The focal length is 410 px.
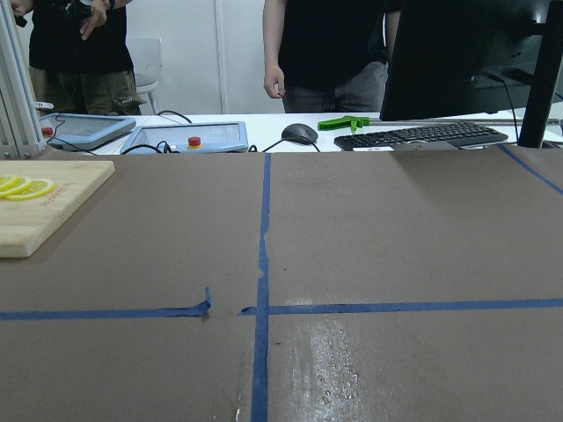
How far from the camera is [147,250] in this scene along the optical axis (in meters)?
0.42

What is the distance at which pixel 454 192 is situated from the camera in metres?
0.55

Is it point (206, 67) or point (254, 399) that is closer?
point (254, 399)

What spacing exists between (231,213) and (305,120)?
823 millimetres

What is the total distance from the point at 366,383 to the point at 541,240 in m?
0.29

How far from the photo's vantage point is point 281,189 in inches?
22.05

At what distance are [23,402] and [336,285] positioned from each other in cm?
25.0

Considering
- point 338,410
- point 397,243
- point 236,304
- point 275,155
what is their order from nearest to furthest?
point 338,410, point 236,304, point 397,243, point 275,155

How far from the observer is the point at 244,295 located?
0.36m

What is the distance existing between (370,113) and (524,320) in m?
1.09

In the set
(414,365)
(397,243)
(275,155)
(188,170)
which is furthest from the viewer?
(275,155)

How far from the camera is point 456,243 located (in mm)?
433

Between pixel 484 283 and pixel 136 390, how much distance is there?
304 mm

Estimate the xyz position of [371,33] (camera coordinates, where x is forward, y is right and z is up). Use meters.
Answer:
(1.278, 0.280, 0.553)

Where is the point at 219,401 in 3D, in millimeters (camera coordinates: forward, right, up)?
(263, -41, -124)

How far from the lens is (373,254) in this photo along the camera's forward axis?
16.38 inches

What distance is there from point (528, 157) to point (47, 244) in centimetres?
70.5

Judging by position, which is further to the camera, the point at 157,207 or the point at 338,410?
the point at 157,207

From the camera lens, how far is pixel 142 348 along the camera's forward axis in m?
0.30

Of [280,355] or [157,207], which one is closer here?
[280,355]

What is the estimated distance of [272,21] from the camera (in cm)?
122.2

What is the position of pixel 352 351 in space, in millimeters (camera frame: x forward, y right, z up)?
(301, 52, -105)

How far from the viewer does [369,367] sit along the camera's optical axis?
28.7 cm
